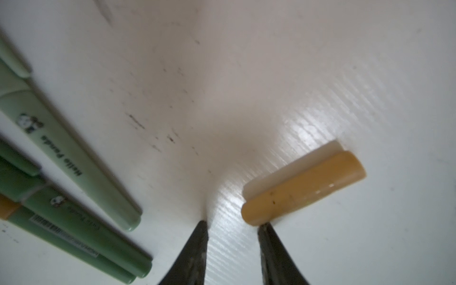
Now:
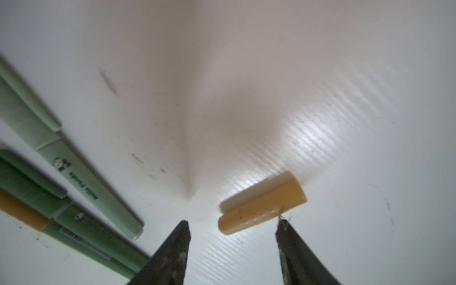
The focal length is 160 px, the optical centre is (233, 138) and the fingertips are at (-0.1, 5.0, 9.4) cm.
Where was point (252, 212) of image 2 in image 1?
[289, 195]
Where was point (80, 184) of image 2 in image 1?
[56, 153]
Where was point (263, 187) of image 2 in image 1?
[302, 163]
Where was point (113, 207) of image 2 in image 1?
[102, 188]
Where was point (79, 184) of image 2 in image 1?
[56, 153]
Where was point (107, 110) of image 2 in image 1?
[97, 48]
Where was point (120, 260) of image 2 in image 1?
[110, 257]
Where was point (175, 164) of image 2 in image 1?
[187, 130]
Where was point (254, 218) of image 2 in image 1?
[292, 202]
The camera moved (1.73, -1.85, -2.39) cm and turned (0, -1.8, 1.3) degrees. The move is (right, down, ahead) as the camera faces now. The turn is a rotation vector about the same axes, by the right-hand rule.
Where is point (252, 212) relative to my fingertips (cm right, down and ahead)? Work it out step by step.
In image 1: (289, 195)
Lens distortion: small
With the camera's turn undone = (289, 195) rotated by (0, 1.8, -1.3) degrees = (296, 194)
Parallax in x = 296 - 252 = 44 px
Pixels from centre = 296 - 233 = 63 px
Depth = (focal length * move right - pixels from centre * move ahead) / parallax = (160 * 1.73 - 63 * (-2.39)) / 44 = (276.8 - (-150.57)) / 44 = 427.37 / 44 = 9.7 cm
Right of the camera ≈ 1.1 cm
Down from the camera ≈ 4.2 cm
From the fingertips = (right, down, depth) - fingertips = (1.1, 4.2, 9.7) - (-0.1, 5.0, 9.4) = (1.2, -0.8, 0.3) cm
If I closed now, would that point be between the fingertips? maybe
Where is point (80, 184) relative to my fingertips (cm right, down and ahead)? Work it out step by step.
In image 1: (56, 153)
Lens distortion: small
With the camera's turn undone = (56, 153) rotated by (0, 1.8, -1.3) degrees = (67, 156)
Parallax in y = 156 - 184 = -28 px
Pixels from centre = 156 - 138 = 18 px
Depth = (focal length * move down - pixels from centre * move ahead) / parallax = (160 * (-1.85) - 18 * (-2.39)) / (-28) = (-296 - (-43.02)) / (-28) = -252.98 / (-28) = 9.0 cm
Right of the camera = (x - centre x) * depth / focal length = (80 - 233) * 9.0 / 160 = -8.6 cm
Down from the camera = (y - centre y) * depth / focal length = (184 - 138) * 9.0 / 160 = 2.6 cm
From the fingertips = (right, down, depth) - fingertips = (-8.6, 2.6, 9.0) - (-0.1, 5.0, 9.4) = (-8.5, -2.4, -0.4) cm
If I closed now, would that point be between the fingertips? no
